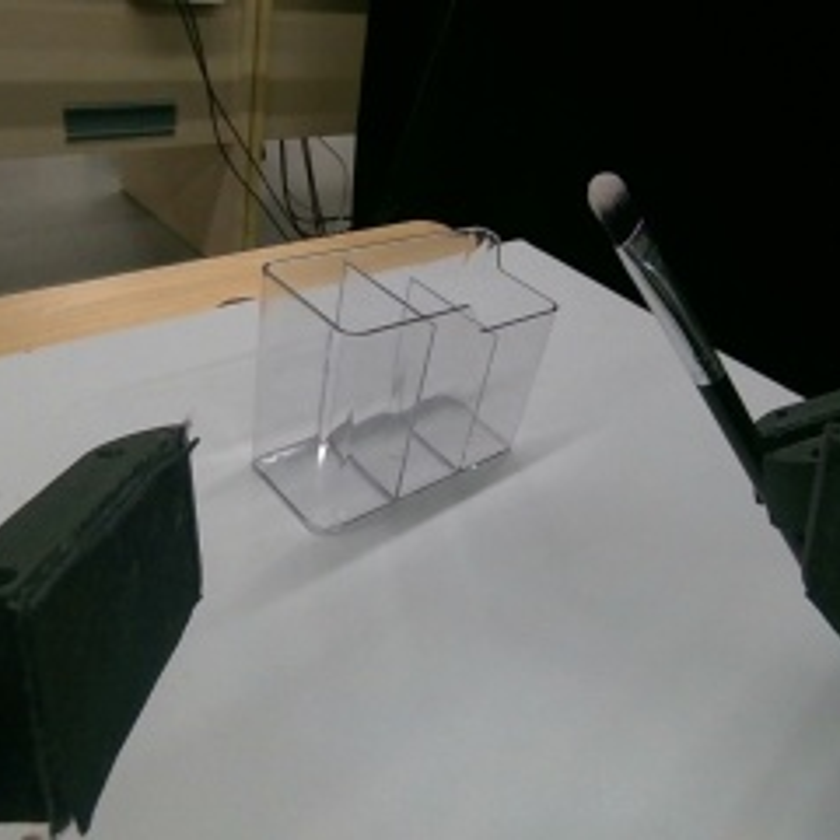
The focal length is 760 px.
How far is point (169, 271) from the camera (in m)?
0.53
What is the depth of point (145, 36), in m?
1.34
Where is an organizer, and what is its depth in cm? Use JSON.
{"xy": [404, 330], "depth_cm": 28.4}
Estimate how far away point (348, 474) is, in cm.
31.4
